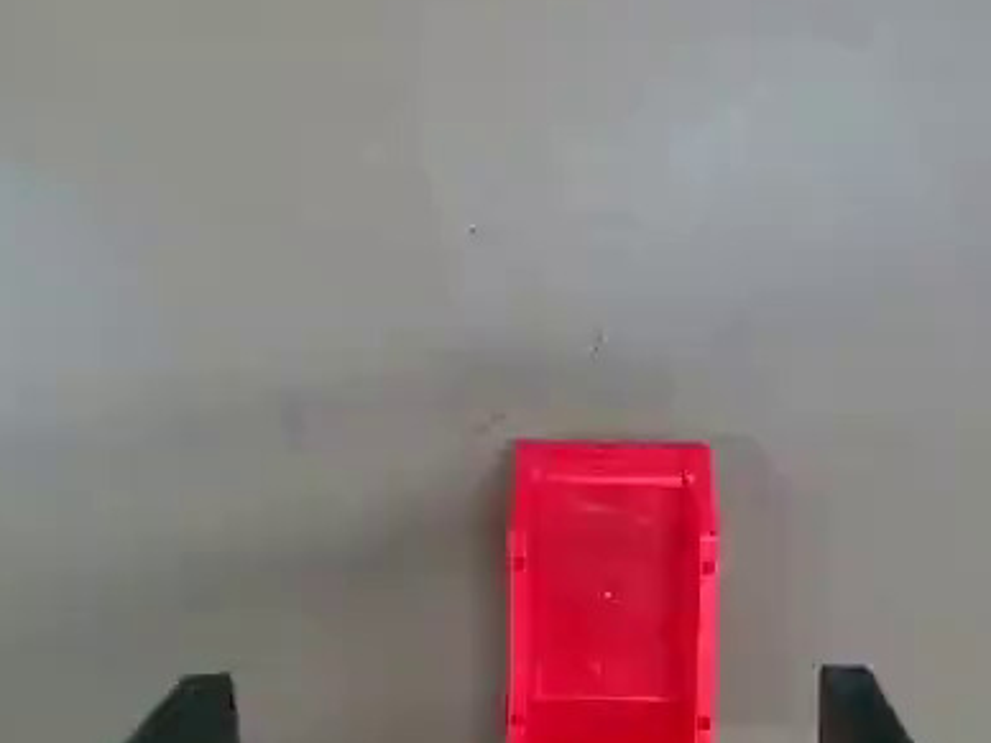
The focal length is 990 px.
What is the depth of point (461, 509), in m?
0.60
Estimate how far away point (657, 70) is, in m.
0.57
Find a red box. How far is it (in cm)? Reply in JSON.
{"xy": [614, 524], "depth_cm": 58.3}
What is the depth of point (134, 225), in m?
0.59
